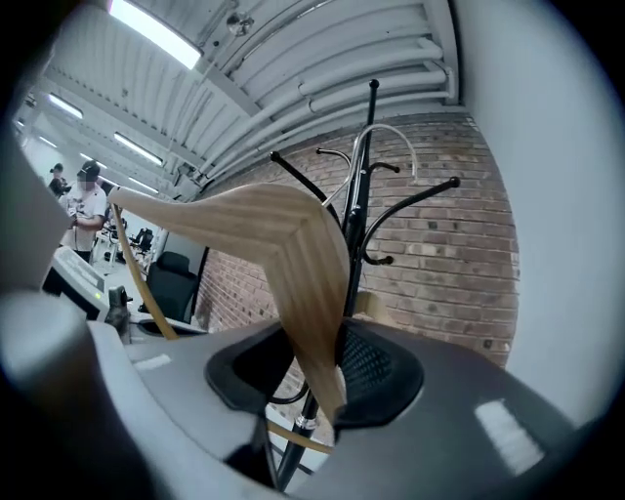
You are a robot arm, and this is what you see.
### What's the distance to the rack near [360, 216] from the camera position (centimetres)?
27.2cm

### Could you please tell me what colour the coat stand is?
Black

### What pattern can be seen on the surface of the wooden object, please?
Striped wood grain

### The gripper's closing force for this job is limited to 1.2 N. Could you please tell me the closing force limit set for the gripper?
The gripper's closing force is limited to 1.2 N.

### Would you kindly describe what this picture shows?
A gripper holds a curved wooden object, apparently a hanger, in front of a dark stand with several hooks, with people and office furniture in the background.

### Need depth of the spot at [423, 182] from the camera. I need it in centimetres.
60.4cm

